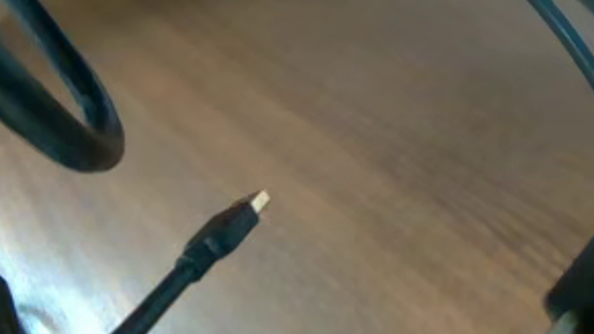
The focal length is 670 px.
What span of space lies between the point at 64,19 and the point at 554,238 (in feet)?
2.330

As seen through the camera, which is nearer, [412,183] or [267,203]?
[412,183]

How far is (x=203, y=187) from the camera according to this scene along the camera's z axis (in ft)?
2.112

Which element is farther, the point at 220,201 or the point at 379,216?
the point at 220,201

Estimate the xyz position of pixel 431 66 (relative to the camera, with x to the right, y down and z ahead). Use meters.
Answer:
(0.130, -0.097, 0.629)

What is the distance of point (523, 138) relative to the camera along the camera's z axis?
1.790 ft

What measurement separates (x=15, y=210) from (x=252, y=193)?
27.1 cm

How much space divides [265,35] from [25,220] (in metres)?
0.312

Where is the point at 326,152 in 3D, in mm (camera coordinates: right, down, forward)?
(28, -14, 613)

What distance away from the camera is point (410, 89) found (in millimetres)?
623

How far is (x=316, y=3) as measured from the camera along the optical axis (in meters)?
0.750

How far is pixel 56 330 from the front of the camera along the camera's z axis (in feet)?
1.991

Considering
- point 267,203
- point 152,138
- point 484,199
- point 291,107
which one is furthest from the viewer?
point 152,138

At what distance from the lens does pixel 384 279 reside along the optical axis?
52.0 cm

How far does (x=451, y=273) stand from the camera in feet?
1.643

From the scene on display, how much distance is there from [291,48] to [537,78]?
0.877 feet

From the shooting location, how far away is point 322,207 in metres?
0.579

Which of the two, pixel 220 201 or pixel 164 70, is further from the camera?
pixel 164 70

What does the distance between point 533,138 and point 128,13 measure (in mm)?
563

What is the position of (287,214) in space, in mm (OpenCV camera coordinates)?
(-7, 39, 588)

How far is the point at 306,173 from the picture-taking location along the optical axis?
609 mm

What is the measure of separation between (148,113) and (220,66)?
0.304 ft

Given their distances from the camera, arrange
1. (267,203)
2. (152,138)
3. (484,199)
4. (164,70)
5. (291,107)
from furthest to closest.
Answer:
(164,70), (152,138), (291,107), (267,203), (484,199)
